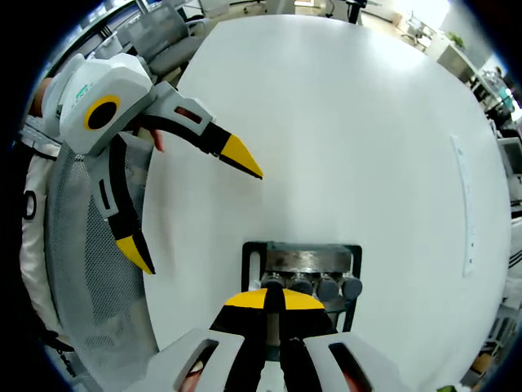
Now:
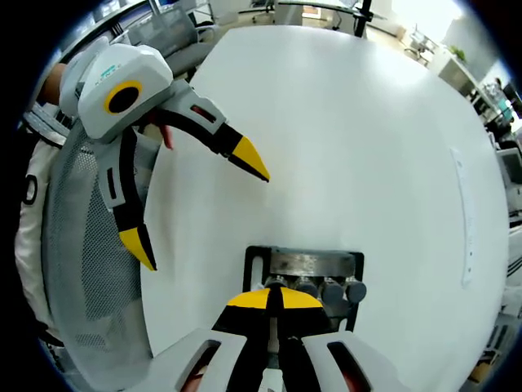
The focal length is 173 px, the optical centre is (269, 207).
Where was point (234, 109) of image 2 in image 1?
[226, 104]
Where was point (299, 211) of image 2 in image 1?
[295, 206]
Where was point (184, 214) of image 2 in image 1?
[181, 213]
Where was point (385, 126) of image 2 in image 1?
[381, 116]
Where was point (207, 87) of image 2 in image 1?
[196, 84]
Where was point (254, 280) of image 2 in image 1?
[252, 276]
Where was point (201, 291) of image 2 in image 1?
[201, 289]
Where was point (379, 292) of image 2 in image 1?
[376, 286]
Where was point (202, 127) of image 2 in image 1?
[188, 129]
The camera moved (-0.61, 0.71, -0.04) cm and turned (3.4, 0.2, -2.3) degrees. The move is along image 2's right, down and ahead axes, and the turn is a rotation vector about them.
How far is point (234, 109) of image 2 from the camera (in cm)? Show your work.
In image 1: (226, 104)
Lens distortion: too large to triangulate
Depth by eye ≈ 23.9 cm
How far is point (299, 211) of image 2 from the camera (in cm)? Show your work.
In image 1: (295, 206)
Lens distortion: small
With the camera's turn undone = (295, 206) rotated by (-3.4, -0.2, 2.3) degrees = (294, 217)
Parallax in y = 217 - 211 = 6 px, too small to triangulate
Depth by eye ≈ 20.1 cm
